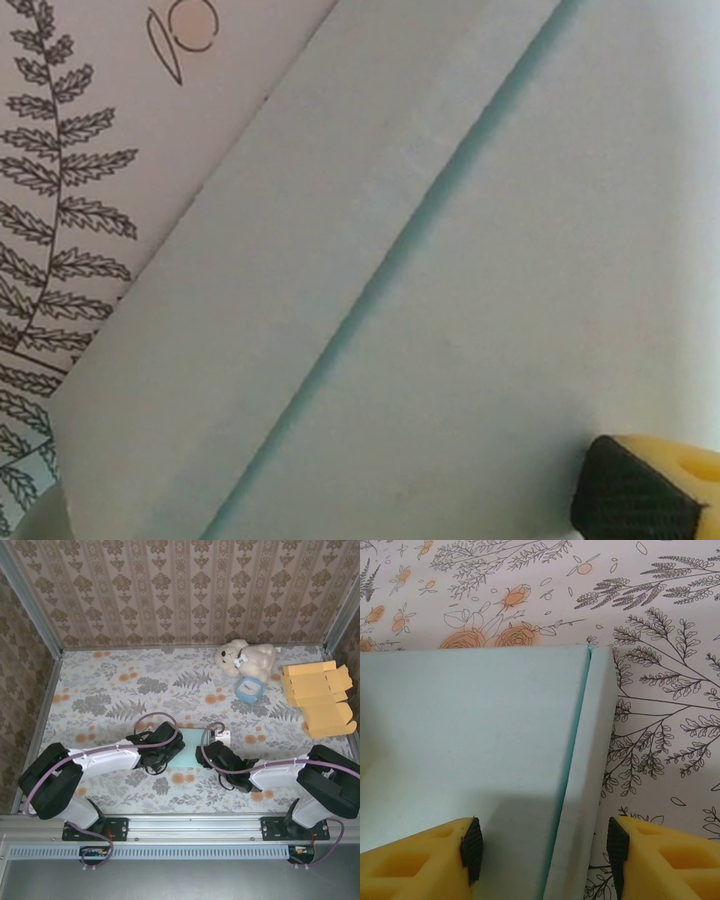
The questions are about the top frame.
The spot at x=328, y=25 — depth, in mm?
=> 102 millimeters
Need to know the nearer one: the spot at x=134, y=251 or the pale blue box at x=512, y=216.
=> the pale blue box at x=512, y=216
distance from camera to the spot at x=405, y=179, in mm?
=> 73 millimeters
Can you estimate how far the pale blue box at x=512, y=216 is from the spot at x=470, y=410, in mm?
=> 22 millimeters
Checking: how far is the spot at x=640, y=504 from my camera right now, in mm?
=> 85 millimeters
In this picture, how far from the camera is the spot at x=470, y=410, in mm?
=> 86 millimeters
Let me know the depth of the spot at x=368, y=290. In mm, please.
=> 75 millimeters
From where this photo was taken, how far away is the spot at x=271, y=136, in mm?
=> 94 millimeters
